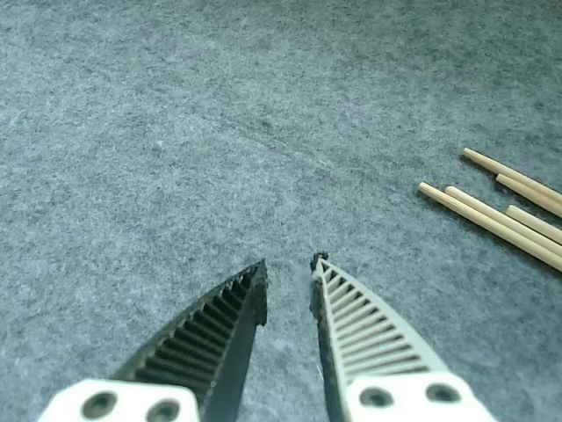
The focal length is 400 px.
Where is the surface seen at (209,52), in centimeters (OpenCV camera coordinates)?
(-4.5, -10.1, 25.4)

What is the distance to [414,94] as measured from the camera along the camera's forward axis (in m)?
0.234

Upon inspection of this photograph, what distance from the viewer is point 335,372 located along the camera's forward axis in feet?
0.280

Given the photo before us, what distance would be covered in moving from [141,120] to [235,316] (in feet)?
0.518

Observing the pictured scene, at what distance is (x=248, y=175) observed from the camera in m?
0.208

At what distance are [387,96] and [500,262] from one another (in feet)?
0.364

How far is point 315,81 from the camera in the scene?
240 millimetres

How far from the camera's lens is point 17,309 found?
0.176 meters

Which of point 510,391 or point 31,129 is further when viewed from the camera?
point 31,129

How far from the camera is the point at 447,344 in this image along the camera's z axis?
16.6 cm

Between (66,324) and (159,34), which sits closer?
(66,324)

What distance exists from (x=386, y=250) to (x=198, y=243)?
89 mm

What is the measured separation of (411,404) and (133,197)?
0.557 feet

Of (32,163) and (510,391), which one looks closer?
(510,391)

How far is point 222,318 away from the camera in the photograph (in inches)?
4.20

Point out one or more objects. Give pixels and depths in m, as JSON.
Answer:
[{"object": "loose wooden chopsticks", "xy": [492, 212], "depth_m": 0.189}]

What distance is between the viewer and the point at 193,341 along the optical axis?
0.313 feet

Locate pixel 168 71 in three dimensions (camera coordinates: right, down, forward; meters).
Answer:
(-0.070, -0.086, 0.246)
